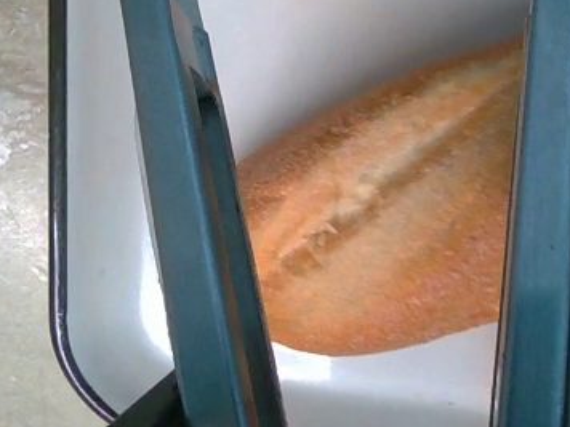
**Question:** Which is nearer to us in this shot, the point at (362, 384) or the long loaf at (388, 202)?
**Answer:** long loaf at (388, 202)

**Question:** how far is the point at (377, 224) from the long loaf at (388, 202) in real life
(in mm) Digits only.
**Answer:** 6

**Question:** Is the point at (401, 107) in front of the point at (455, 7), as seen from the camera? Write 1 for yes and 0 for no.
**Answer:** 1

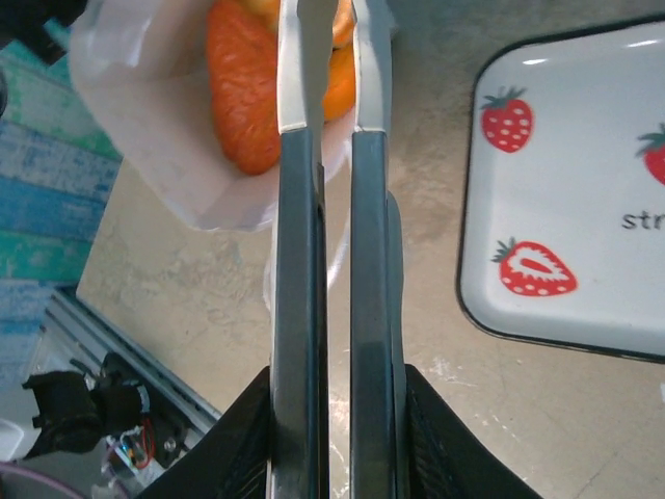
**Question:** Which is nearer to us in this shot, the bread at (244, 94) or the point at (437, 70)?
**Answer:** bread at (244, 94)

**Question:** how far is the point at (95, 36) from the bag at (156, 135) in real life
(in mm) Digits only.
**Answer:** 77

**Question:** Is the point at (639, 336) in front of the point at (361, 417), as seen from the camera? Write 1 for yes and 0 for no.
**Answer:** 0

